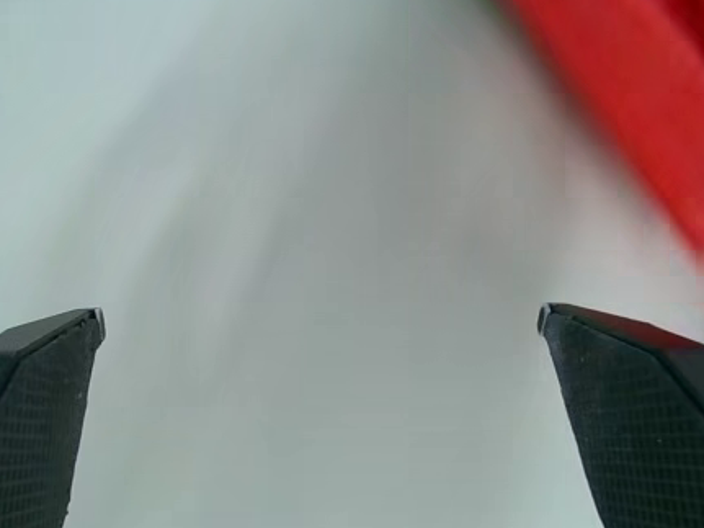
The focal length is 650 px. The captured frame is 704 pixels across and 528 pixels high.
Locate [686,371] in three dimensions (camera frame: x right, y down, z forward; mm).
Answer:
(37, 12, 74)

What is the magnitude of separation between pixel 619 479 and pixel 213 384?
10.8 centimetres

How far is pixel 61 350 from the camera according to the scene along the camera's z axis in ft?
0.272

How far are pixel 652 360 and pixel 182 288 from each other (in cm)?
13.5

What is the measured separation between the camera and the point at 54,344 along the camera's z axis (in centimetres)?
8.0

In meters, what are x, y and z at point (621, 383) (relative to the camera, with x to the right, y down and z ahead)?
(0.033, 0.015, 0.083)

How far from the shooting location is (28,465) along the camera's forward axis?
0.228 feet

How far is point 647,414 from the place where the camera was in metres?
0.077

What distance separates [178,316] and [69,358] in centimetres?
9.3

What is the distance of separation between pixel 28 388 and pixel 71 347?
0.016m

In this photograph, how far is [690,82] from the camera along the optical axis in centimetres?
16.9

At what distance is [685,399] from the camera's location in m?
0.071

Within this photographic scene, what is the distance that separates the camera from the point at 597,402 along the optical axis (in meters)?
0.090

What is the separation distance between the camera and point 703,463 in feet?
0.224

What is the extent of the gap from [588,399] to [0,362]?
0.076 m

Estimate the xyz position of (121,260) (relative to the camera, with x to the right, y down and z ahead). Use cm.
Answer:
(-6.8, -0.1, 18.5)

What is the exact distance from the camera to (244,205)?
0.199m
